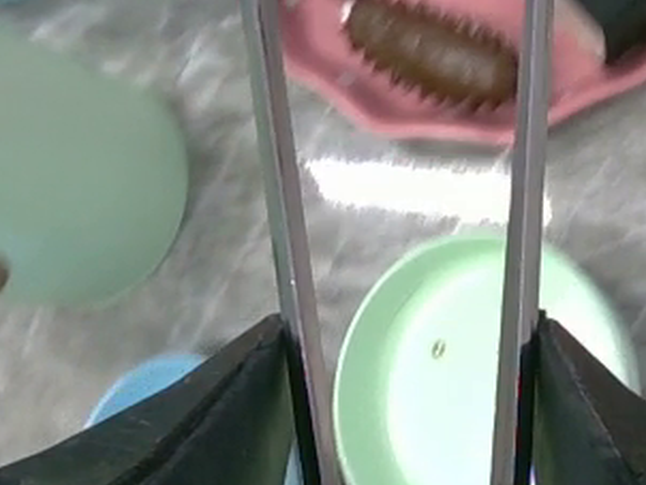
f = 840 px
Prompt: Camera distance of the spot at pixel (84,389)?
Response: Roughly 0.381 m from the viewpoint.

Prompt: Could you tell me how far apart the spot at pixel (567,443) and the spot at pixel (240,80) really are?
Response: ~0.290 m

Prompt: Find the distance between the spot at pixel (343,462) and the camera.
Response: It's 0.299 m away.

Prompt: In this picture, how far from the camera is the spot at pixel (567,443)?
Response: The depth is 0.097 m.

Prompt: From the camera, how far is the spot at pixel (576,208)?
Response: Around 0.299 m.

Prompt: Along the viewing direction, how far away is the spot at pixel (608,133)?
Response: Roughly 0.297 m from the viewpoint.

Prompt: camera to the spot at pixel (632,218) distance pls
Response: Roughly 0.290 m from the viewpoint.

